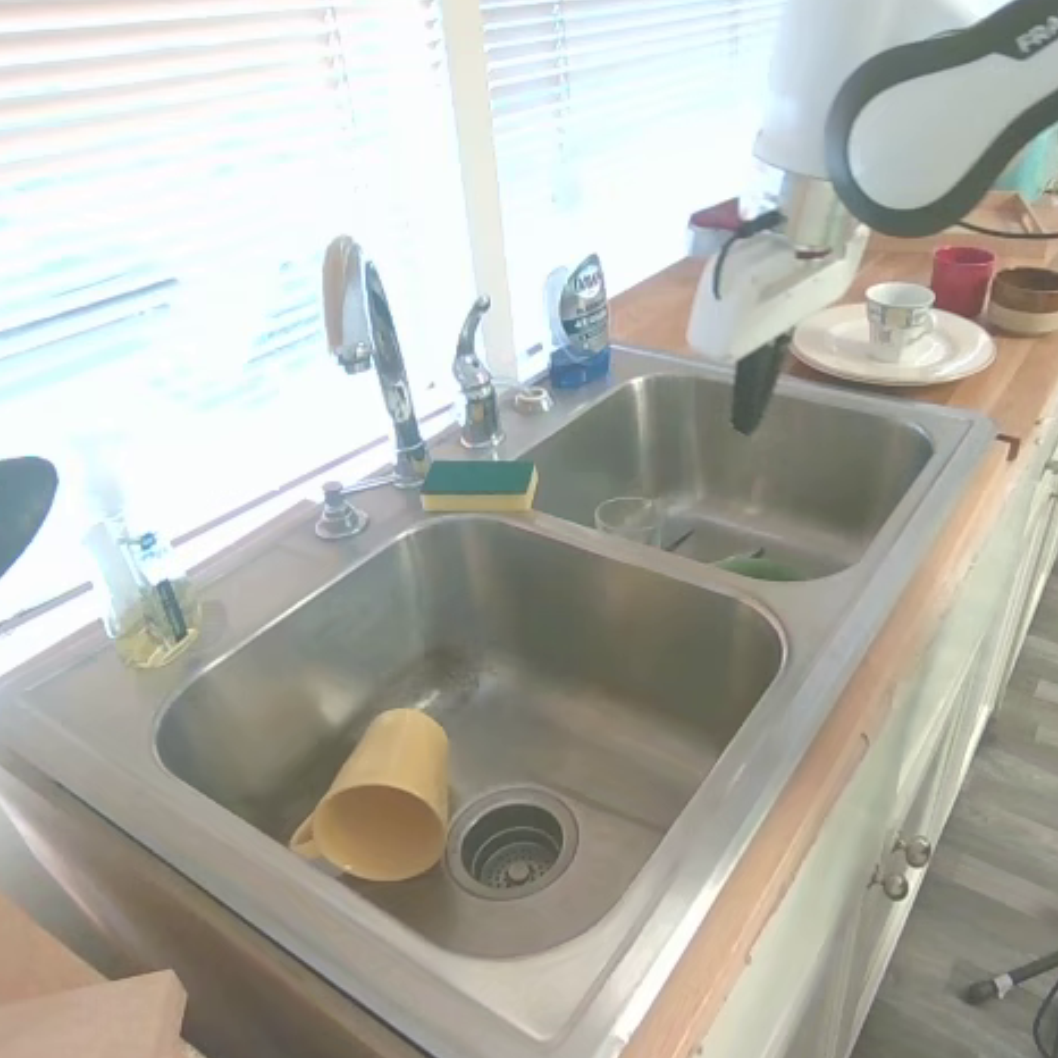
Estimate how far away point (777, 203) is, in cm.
61.6
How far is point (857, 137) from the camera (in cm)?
49.3
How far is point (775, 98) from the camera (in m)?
0.591
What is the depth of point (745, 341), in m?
0.643
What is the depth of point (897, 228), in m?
0.520
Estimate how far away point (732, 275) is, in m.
0.604
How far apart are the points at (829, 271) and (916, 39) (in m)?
0.185
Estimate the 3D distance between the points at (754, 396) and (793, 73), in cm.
24.1
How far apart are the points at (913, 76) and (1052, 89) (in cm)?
6.9
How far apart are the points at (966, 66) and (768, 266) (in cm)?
18.4
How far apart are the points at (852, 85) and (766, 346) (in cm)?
22.3
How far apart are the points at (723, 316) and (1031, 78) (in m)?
0.231
